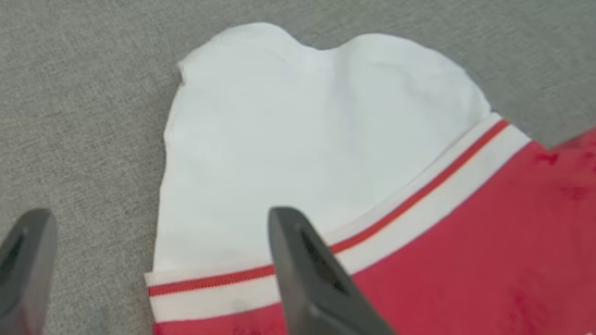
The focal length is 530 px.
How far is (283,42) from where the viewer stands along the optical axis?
23.7 cm

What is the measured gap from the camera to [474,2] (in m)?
0.291

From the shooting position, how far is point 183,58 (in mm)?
217

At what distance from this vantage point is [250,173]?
200 mm

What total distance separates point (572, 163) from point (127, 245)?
172mm

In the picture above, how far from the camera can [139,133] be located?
0.210 metres

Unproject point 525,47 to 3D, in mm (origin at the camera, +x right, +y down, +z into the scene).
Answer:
(104, -56, 280)

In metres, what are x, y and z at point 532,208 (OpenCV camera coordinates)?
(0.085, 0.015, 0.220)

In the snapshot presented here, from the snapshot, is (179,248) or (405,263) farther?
(405,263)

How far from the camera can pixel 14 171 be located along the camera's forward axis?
0.191 metres

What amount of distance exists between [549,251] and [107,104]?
178 mm

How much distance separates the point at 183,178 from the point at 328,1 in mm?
132

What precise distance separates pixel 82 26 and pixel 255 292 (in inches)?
5.94

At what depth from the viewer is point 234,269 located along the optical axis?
0.178 meters

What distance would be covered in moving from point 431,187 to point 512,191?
3.0cm

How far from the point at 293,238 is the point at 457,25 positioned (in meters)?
0.214

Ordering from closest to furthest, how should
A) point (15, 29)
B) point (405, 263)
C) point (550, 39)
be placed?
1. point (405, 263)
2. point (15, 29)
3. point (550, 39)

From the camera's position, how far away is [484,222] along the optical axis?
8.42 inches

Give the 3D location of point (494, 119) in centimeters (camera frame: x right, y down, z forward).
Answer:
(7.6, -1.9, 23.3)

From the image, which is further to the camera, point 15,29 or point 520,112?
point 520,112

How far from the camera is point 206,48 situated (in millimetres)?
222

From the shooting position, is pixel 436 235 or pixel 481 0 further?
pixel 481 0

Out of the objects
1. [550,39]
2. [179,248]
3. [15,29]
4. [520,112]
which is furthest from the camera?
[550,39]
